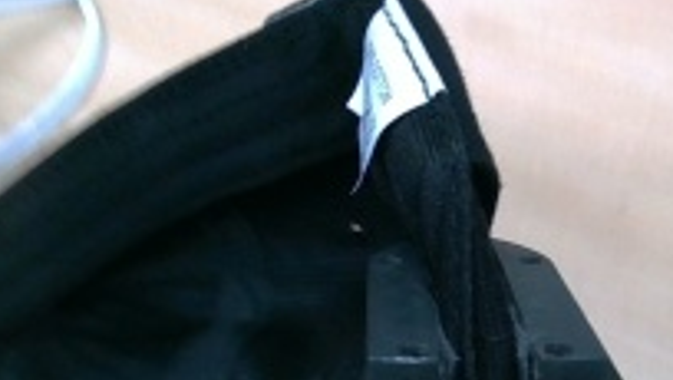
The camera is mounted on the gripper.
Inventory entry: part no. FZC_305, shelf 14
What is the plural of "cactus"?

The plural of "cactus" is "cacti" or "cactuses".

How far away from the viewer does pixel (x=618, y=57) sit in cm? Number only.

24.5

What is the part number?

The part number is FZC_305.

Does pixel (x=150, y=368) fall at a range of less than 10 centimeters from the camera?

No

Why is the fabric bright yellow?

It isn't yellow; it's black.

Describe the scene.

A black fabric item with a white tag sewn to its edge fills much of the view, and a dark gripper is at the bottom. Behind it is a pale, pinkish-tan surface, with part of a curved whitish object at the upper left.

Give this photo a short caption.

Black fabric item held by a gripper

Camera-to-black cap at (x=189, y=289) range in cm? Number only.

19.0

